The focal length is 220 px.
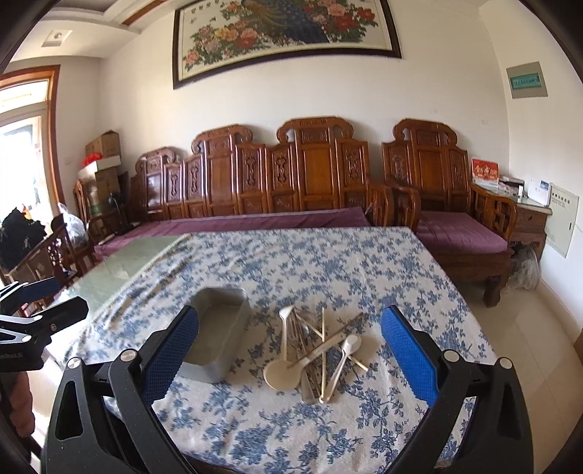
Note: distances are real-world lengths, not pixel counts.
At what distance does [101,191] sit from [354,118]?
7.177 ft

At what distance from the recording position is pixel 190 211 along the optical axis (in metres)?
1.655

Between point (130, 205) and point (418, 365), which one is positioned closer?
point (418, 365)

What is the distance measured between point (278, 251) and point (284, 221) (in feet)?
2.090

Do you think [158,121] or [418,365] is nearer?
[418,365]

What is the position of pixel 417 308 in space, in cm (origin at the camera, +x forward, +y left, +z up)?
(41.7, -27.5, -13.5)

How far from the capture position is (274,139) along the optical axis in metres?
1.464

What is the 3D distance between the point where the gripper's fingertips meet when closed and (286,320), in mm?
286

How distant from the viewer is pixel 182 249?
2.669ft

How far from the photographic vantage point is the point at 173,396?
0.273 m

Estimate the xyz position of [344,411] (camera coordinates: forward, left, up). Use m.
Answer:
(0.248, -0.077, -0.234)

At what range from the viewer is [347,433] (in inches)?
8.43

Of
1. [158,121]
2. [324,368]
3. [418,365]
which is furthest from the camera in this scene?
[158,121]

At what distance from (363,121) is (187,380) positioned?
1.618 metres

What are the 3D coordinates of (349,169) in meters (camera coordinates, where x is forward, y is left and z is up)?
(1.380, -0.391, 0.502)

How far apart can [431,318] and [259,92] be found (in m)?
1.652

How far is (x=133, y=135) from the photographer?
158.3cm

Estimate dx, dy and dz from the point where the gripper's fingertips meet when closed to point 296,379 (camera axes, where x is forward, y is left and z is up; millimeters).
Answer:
(171, -9, -168)

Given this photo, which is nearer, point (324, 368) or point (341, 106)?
point (324, 368)

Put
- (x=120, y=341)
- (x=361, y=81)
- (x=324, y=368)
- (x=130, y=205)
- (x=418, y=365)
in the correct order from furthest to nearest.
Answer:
(x=130, y=205) → (x=361, y=81) → (x=120, y=341) → (x=324, y=368) → (x=418, y=365)

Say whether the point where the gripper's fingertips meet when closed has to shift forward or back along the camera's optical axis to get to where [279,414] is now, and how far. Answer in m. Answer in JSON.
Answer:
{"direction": "forward", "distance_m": 0.126}

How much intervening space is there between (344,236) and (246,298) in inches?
18.72

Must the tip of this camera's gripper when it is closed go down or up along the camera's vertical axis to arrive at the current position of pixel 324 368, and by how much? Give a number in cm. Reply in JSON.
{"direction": "down", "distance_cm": 15.9}

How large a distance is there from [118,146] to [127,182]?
427 millimetres

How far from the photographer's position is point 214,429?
0.226 metres

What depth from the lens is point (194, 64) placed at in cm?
124.4

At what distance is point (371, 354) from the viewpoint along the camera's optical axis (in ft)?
1.100
